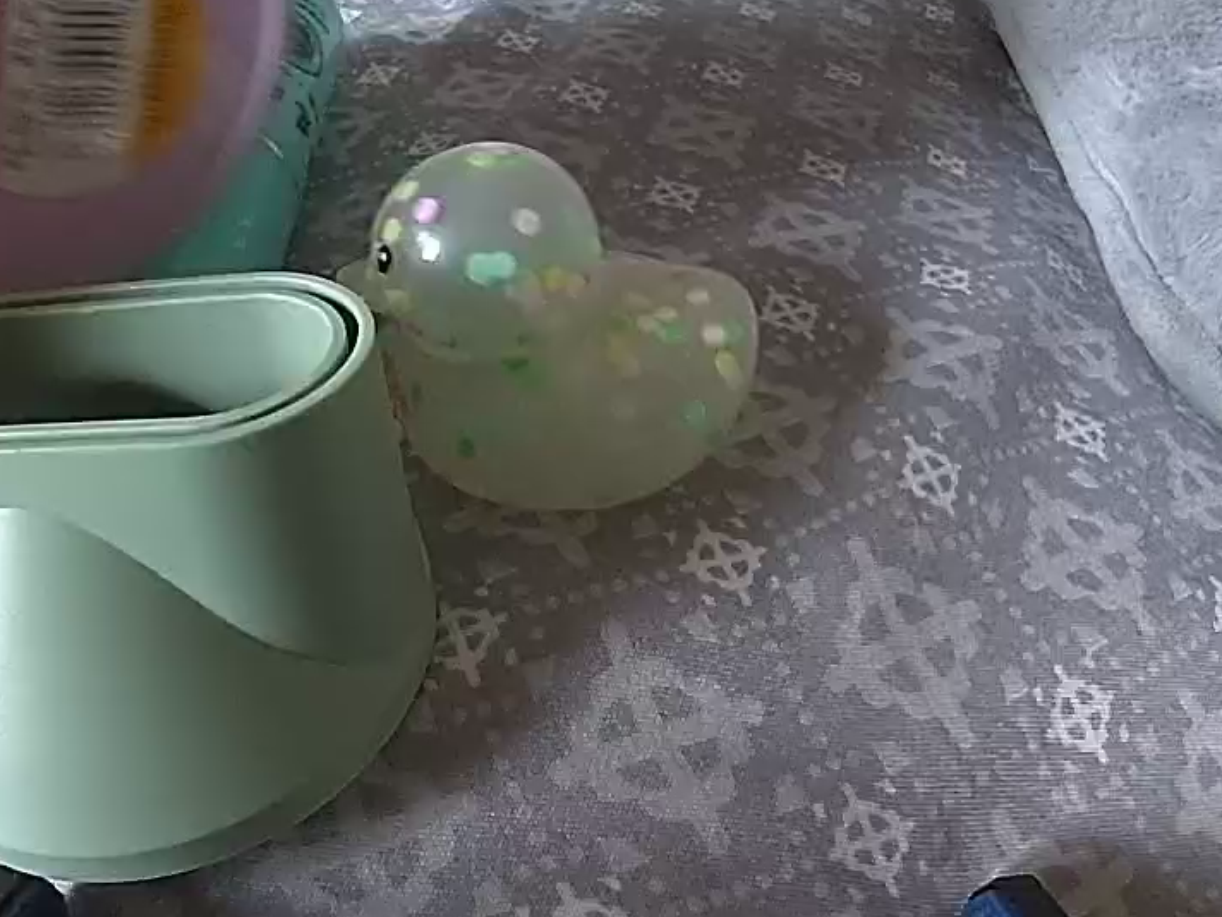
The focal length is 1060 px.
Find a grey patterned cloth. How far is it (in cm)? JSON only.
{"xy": [845, 787], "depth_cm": 12.2}
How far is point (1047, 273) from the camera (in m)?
0.19
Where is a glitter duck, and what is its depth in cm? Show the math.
Position in the image: (551, 349)
Opposite edges: (373, 239), (708, 458)
Size in the image = √((708 − 373)² + (458 − 239)²) = 400 px
Real size ≈ 5.3 cm
Distance from the camera = focal length × real size / size in the image = 1060 × 5.3 / 400 = 14.0 cm
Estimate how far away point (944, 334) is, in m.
0.17
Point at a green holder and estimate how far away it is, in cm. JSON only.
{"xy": [157, 596], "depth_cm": 10.4}
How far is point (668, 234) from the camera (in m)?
0.19
